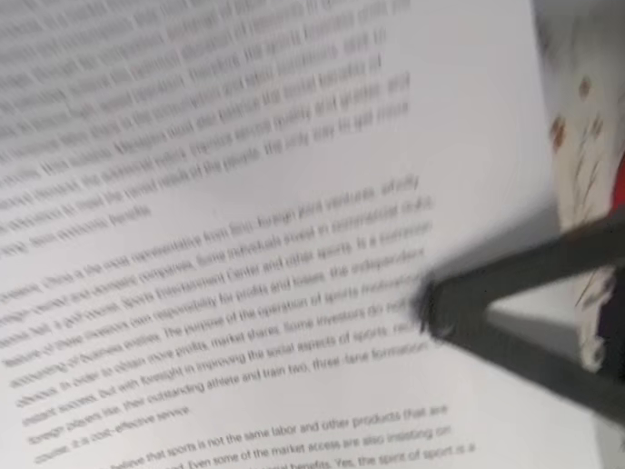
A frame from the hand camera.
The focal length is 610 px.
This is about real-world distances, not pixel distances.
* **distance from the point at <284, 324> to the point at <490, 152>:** 7.6 cm
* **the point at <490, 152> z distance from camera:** 19.7 cm
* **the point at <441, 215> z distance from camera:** 19.7 cm
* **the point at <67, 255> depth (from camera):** 19.3 cm
